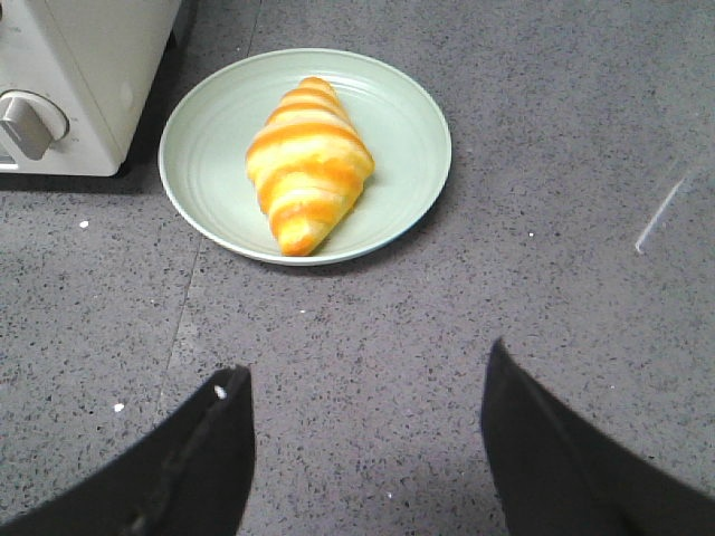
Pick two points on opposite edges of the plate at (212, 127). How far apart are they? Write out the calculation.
True size ≈ 19.2 cm
Opposite edges: (159, 157), (450, 157)
Size in the image = 450 - 159 = 291 px
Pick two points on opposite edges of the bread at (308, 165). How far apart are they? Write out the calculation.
True size ≈ 7.4 cm
Opposite edges: (257, 194), (359, 137)
Size in the image = √((359 - 257)² + (194 - 137)²) = 117 px
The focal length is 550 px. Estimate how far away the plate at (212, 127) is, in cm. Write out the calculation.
Depth = focal length × true size / size in the image = 550 × 19.2 / 291 = 36.3 cm
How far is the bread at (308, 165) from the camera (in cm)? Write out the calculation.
Depth = focal length × true size / size in the image = 550 × 7.4 / 117 = 34.8 cm
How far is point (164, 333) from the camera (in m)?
0.33
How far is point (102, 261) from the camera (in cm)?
35.3
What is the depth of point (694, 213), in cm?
37.7
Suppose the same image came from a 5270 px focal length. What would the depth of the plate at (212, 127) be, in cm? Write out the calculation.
Depth = focal length × true size / size in the image = 5270 × 19.2 / 291 = 347.7 cm
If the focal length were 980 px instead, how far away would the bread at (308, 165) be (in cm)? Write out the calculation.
Depth = focal length × true size / size in the image = 980 × 7.4 / 117 = 62.0 cm
